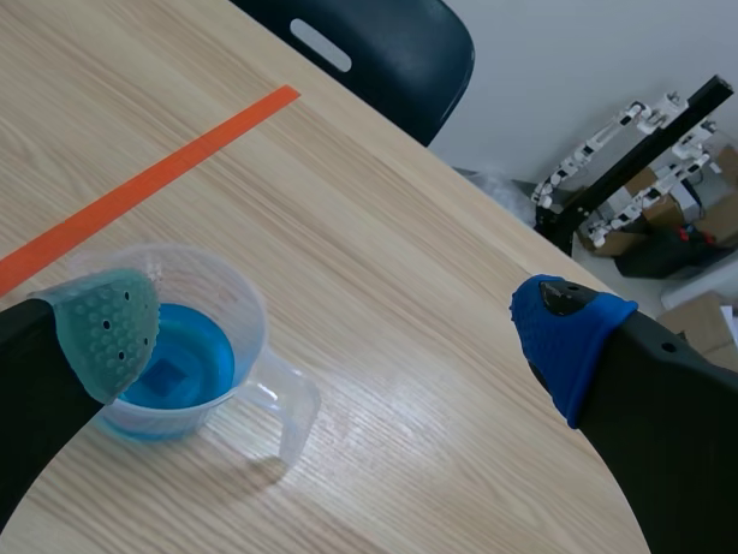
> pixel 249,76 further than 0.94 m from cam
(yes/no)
no
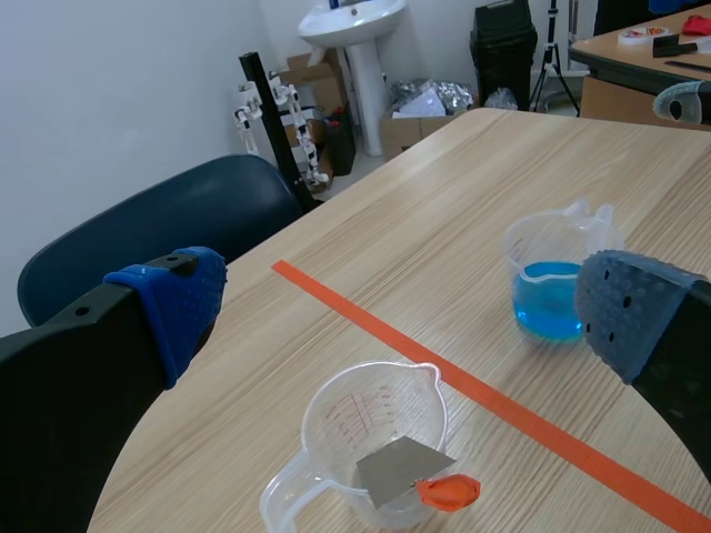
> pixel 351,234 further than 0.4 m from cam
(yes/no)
yes
